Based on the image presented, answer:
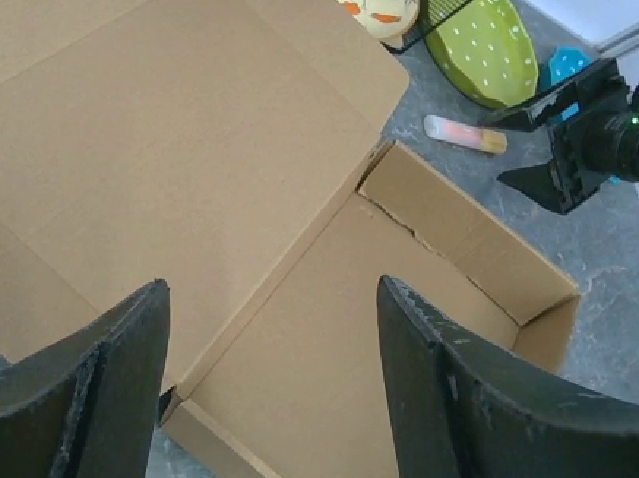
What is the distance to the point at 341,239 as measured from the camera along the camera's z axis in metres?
0.45

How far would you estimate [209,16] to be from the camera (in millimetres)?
393

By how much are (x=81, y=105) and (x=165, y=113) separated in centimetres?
5.0

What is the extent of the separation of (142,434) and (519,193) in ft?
1.94

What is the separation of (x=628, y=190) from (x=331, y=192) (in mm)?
604

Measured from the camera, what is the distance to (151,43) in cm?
35.8

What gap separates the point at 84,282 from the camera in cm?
28.0

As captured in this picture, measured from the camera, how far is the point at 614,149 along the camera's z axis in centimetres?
49.0

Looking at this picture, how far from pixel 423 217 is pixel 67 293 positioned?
11.37 inches

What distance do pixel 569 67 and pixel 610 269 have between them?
283 mm

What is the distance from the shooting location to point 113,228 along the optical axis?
0.30m

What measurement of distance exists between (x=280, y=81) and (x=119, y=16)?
0.378ft

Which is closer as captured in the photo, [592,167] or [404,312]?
[404,312]

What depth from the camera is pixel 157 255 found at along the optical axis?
307 millimetres

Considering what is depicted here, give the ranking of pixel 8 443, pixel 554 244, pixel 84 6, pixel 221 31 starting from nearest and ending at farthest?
pixel 8 443 < pixel 84 6 < pixel 221 31 < pixel 554 244

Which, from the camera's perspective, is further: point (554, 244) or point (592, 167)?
point (554, 244)

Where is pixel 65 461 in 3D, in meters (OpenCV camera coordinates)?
(-0.035, 0.031, 0.077)

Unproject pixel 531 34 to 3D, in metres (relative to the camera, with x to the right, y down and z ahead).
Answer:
(0.286, -0.278, 0.786)

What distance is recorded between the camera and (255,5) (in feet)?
1.37

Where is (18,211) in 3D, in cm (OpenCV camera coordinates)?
(-15.1, -1.4, 27.6)

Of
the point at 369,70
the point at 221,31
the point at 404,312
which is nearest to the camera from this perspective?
the point at 404,312

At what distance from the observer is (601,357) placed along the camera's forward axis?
0.65 metres

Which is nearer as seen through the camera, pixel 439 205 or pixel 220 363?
pixel 220 363
